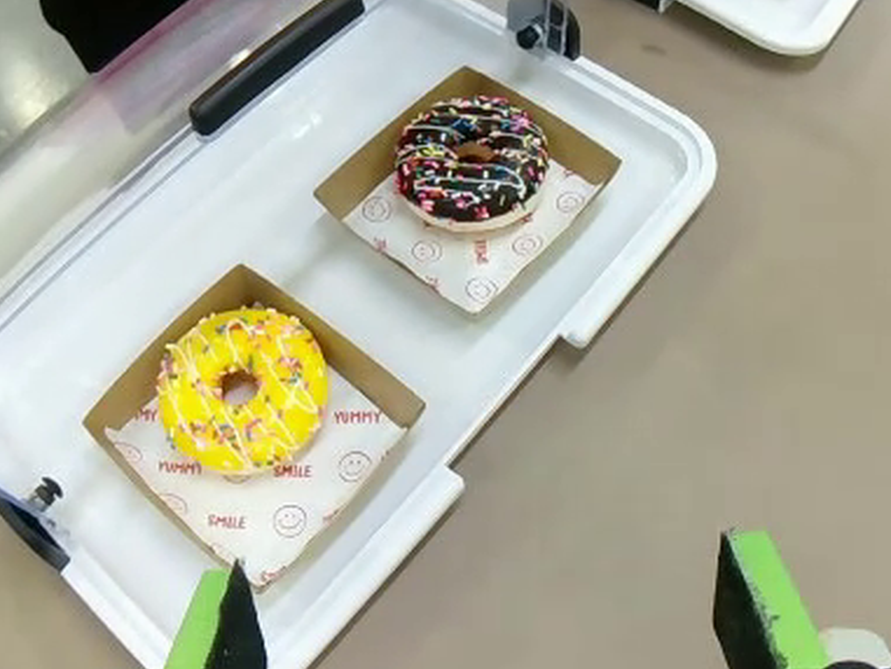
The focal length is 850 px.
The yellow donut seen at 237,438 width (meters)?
0.092
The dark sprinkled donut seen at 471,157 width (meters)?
0.091
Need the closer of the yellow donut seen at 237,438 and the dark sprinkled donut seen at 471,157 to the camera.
yellow donut
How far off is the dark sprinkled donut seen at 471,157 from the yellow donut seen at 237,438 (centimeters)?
21.2
